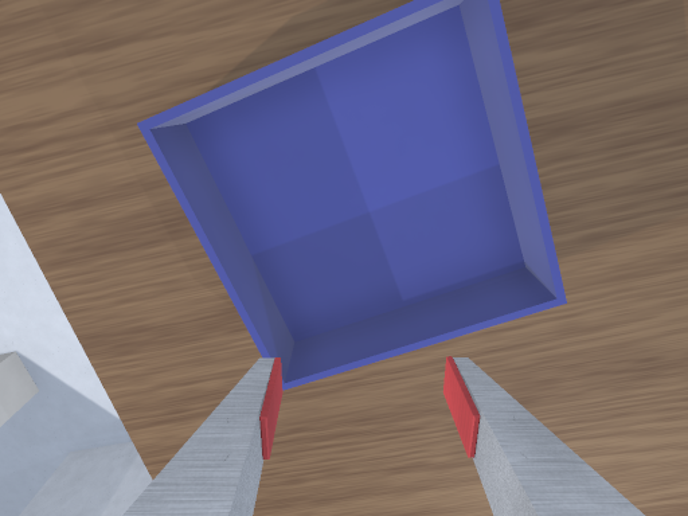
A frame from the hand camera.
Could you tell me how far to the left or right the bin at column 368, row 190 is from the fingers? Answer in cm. About 2.1 cm right, I think.
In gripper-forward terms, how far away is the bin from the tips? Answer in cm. Around 26.6 cm forward.
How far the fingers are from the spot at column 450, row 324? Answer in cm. 24.4 cm in a straight line.
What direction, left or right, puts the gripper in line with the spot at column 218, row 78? Hmm, left.
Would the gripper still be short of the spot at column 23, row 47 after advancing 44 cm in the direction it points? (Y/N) N
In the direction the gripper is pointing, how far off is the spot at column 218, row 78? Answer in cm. 27.1 cm along the approach axis.
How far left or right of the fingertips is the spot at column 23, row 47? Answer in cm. Just about 28.9 cm left.
